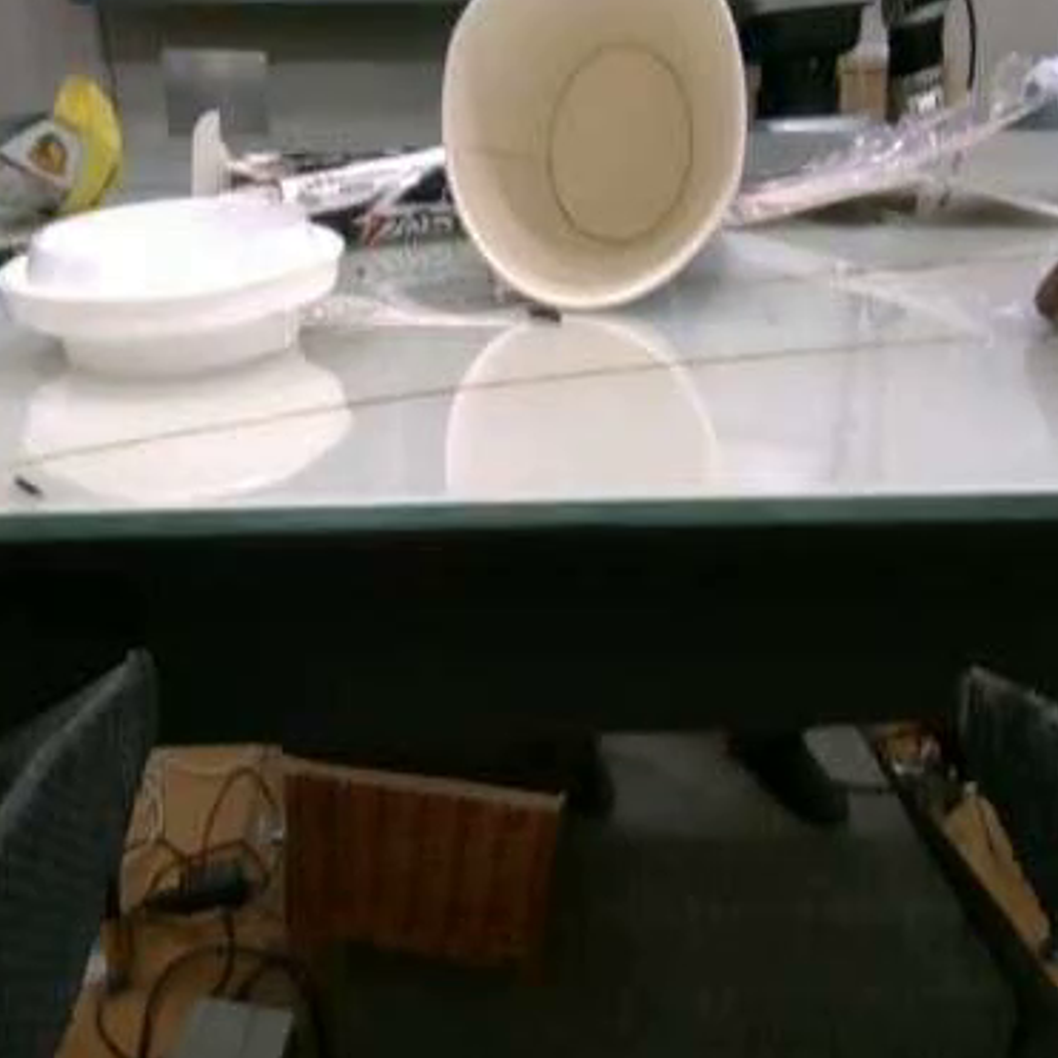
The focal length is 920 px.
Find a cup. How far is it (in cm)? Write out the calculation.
Pixel: (594, 138)
Opposite edges: (443, 146), (745, 146)
Span in pixels = 745 - 443 = 302 px
Actual span ~ 9.2 cm
Distance = focal length * actual span / span in pixels = 920 * 9.2 / 302 = 28.0 cm
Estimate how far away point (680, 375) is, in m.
0.24
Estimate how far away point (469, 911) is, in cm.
103.1
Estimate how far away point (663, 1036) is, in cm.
102.3
